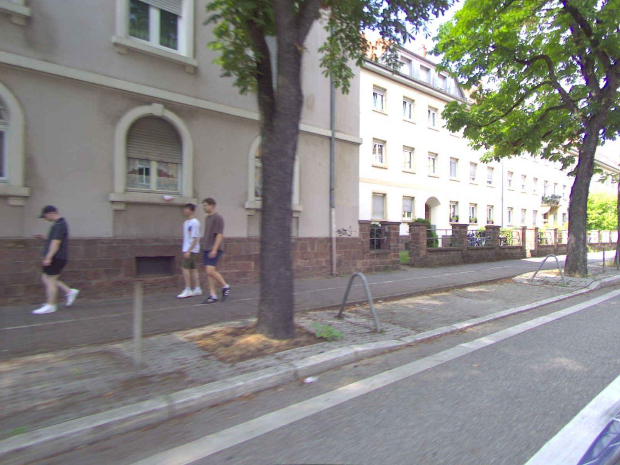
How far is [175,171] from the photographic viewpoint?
868cm

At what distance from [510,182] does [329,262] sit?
27187 millimetres

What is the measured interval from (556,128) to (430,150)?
1078cm

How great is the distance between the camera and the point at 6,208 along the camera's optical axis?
6617mm

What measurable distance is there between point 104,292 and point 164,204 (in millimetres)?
2047

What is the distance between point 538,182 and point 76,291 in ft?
130

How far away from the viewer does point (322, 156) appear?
11.1 metres

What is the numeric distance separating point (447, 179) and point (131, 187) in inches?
882

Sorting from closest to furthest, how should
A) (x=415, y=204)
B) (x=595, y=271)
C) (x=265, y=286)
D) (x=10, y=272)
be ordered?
(x=10, y=272), (x=265, y=286), (x=595, y=271), (x=415, y=204)

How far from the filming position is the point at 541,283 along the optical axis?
36.9ft

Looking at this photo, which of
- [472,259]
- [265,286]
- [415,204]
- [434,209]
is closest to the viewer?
[265,286]

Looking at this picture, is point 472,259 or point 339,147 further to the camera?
point 472,259

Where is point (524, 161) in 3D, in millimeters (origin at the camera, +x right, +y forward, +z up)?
(19120, 33926, 6133)

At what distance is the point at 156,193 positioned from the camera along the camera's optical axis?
8252 millimetres

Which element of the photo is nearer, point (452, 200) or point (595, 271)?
point (595, 271)

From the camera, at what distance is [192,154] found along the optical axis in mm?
8600

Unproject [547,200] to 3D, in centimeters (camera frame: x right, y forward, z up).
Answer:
(2297, 3675, 300)

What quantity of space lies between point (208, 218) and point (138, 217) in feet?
5.59

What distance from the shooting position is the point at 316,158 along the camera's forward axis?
10.9m

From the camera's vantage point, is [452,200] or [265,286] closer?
[265,286]

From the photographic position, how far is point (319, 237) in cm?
1094

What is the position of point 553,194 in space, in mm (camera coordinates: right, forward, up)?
(23309, 36283, 3489)

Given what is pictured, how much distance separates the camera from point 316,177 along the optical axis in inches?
430
